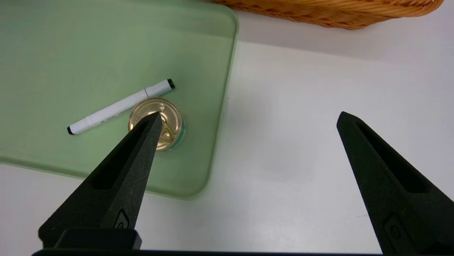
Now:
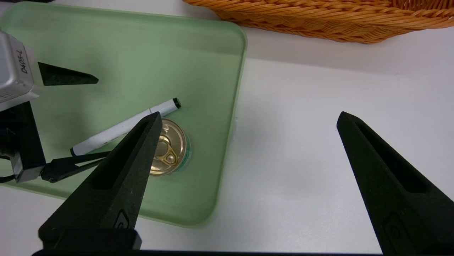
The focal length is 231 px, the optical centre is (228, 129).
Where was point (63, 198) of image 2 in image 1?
[62, 175]
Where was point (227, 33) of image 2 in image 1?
[219, 16]
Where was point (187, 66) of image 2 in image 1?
[180, 48]
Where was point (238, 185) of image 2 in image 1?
[229, 161]
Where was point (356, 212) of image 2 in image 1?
[336, 184]
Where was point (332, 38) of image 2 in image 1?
[319, 24]
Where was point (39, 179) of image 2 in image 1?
[37, 156]
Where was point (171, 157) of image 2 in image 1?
[167, 134]
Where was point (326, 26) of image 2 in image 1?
[314, 12]
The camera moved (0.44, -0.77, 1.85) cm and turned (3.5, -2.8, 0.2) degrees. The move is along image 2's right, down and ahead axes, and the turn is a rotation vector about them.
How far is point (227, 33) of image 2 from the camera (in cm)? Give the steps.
Same point in image 1: (219, 16)
Lens distortion: small
Corrected for the turn = (219, 16) rotated by (-3.5, 2.8, -0.2) degrees = (230, 33)
Disparity in x = 230 - 227 = 3 px, too small to triangulate
Depth by eye ≈ 32.2 cm
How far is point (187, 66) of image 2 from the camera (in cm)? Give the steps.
Same point in image 1: (180, 48)
Lens distortion: small
Corrected for the turn = (180, 48) rotated by (-3.5, 2.8, -0.2) degrees = (192, 64)
Disparity in x = 192 - 187 = 5 px, too small to triangulate
Depth by eye ≈ 31.7 cm
